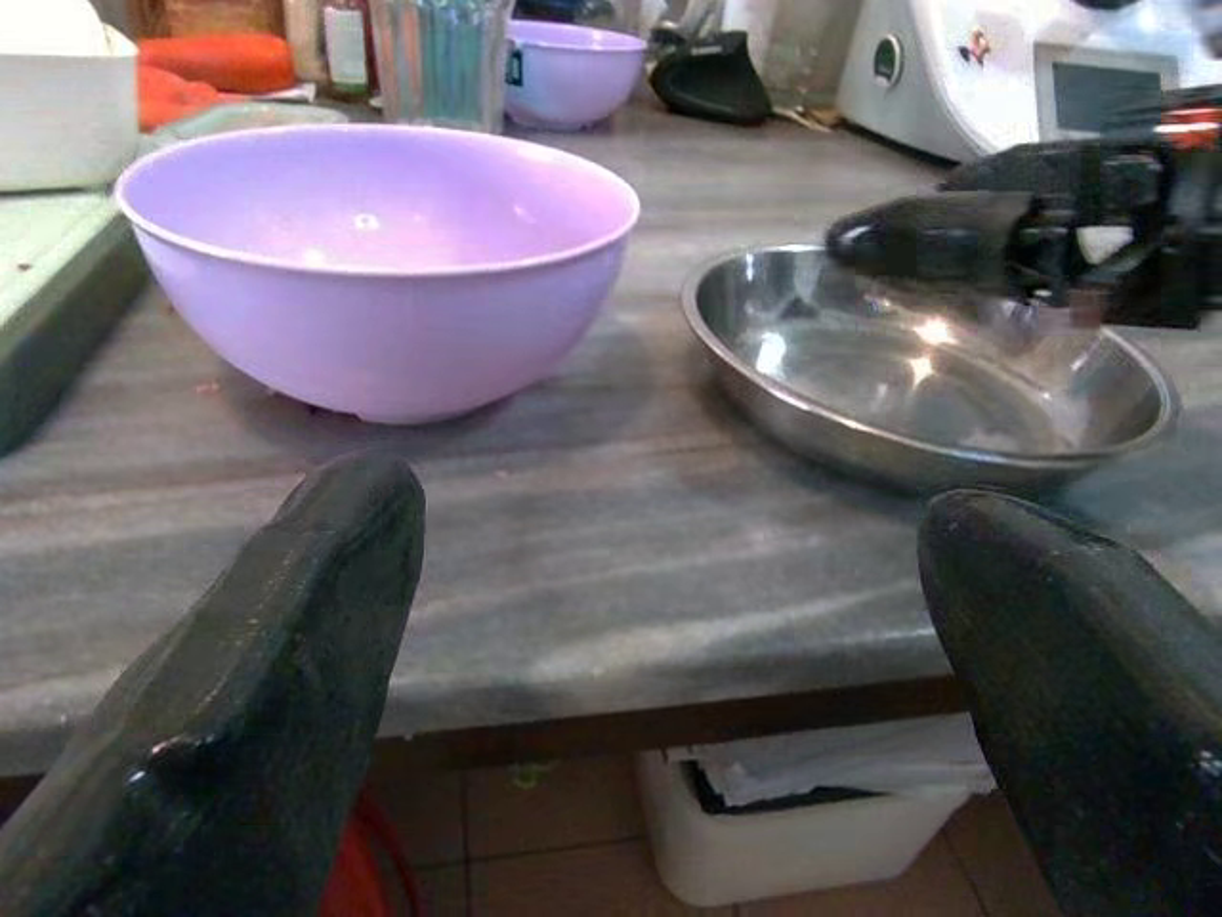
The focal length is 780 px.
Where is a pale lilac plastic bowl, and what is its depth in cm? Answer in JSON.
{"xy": [396, 276], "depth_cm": 17.3}
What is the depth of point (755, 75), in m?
0.690
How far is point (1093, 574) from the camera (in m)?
0.072
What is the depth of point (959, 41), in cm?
55.4
